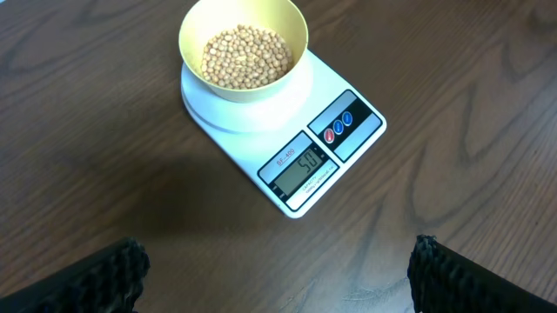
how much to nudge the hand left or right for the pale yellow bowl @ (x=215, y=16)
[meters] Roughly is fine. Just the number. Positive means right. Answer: -0.07
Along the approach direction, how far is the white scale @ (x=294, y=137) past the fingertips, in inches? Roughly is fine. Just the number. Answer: 8
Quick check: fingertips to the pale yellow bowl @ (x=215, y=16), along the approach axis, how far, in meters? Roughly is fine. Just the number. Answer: 0.25
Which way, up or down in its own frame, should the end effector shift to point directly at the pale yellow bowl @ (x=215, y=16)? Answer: up
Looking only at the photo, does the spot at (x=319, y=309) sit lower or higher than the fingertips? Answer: Lower.
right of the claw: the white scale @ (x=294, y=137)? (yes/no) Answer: Yes.
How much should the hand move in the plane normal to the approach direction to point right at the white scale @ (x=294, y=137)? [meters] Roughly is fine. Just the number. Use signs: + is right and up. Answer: [0.01, -0.04]
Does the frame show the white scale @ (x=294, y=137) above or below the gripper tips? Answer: Above.
